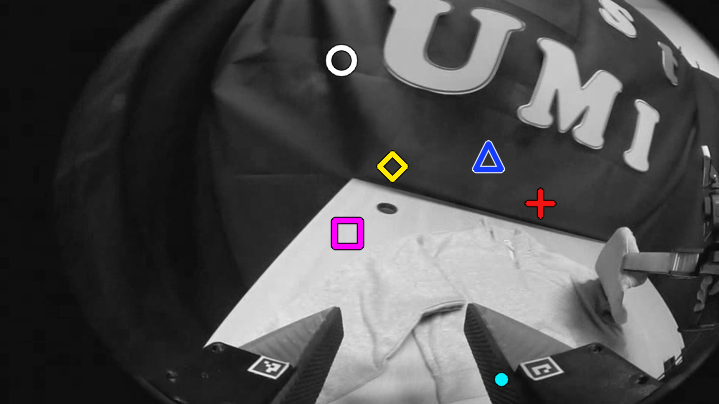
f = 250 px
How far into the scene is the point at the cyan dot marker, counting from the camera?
About 5.9 cm.
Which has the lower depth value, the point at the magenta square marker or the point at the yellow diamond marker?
The point at the magenta square marker.
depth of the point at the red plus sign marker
About 55.8 cm.
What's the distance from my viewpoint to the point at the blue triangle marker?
About 55.4 cm.
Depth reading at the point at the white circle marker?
About 51.7 cm.
